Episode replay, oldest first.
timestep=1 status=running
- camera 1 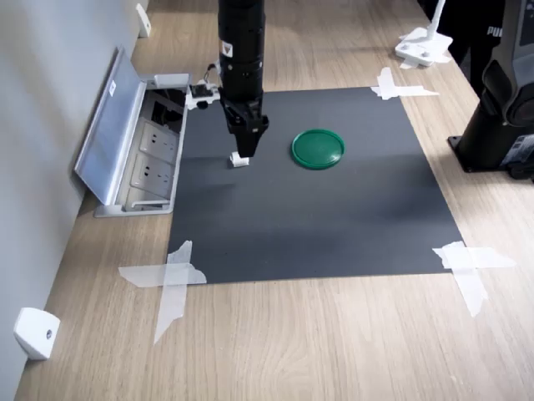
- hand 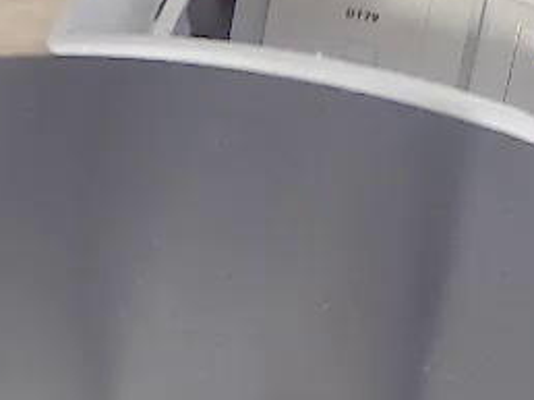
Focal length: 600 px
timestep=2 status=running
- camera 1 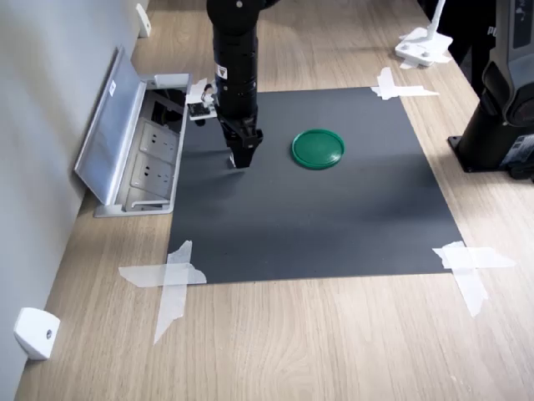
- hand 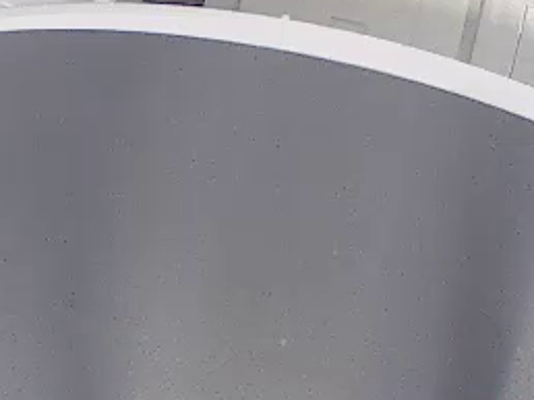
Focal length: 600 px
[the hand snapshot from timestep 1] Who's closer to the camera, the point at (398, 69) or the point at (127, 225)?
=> The point at (127, 225)
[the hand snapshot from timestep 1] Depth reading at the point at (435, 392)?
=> 10.7 cm
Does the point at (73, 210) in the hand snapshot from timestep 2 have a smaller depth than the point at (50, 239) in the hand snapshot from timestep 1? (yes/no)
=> Yes
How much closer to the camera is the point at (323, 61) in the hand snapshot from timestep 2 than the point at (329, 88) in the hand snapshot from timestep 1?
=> 3.0 cm
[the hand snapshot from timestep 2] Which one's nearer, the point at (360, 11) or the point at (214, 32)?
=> The point at (214, 32)
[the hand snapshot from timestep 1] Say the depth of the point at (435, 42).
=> 23.4 cm
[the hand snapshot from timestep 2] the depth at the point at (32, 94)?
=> 10.1 cm
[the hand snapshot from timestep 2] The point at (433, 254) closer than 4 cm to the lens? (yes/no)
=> No
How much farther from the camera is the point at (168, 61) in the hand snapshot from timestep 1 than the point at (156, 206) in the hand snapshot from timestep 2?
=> 4.0 cm
